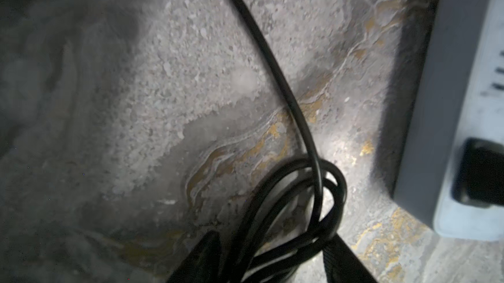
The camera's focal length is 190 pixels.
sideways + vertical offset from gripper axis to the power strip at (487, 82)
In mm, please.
right: 90, then up: 69
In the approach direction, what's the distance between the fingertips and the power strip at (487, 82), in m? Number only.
0.019
